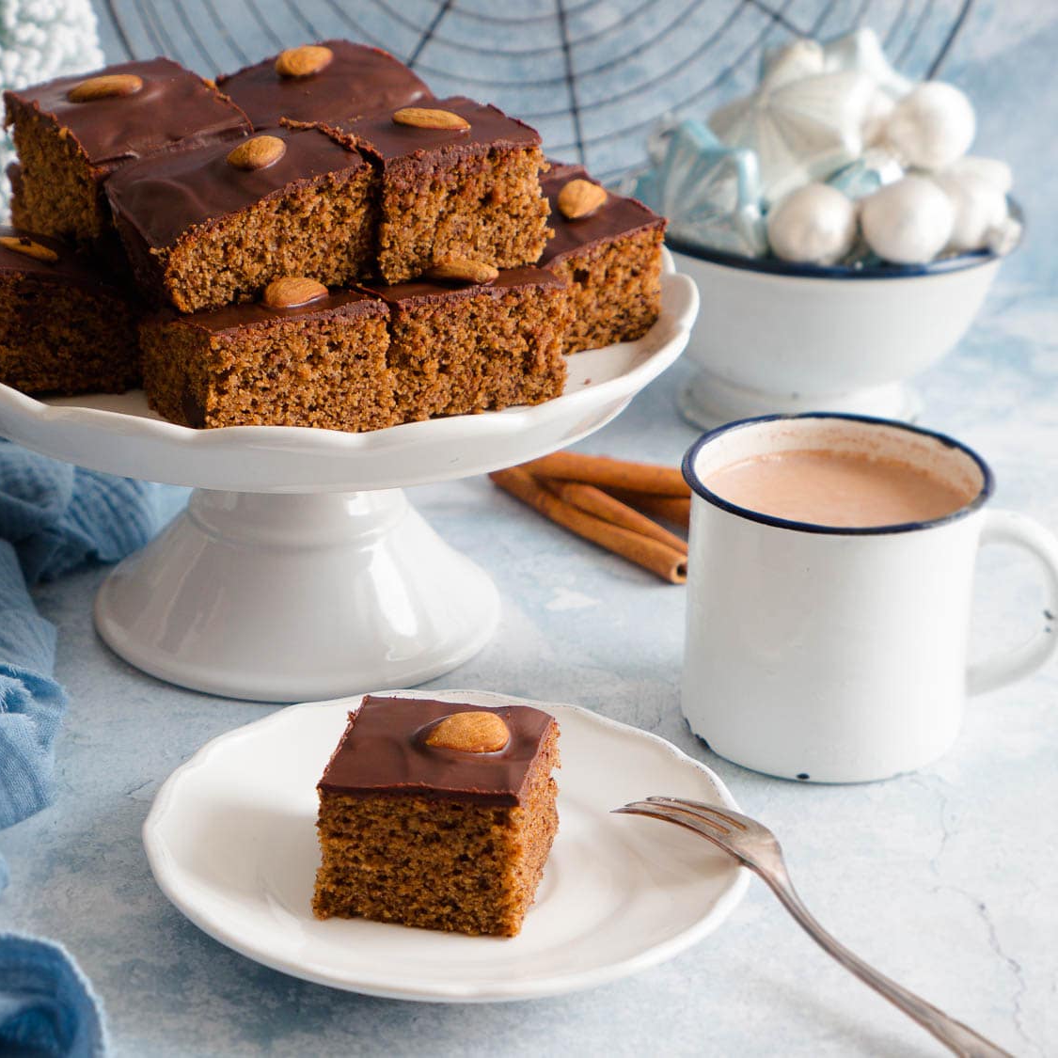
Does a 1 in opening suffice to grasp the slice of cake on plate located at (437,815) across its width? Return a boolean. false
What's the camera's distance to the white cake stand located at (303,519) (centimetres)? 68.6 cm
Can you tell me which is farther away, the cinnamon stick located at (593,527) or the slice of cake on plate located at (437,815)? the cinnamon stick
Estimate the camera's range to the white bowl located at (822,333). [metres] 0.804 m
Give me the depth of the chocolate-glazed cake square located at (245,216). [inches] 24.9 in
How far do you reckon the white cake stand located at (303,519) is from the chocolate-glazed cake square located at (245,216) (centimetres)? 9.7 cm
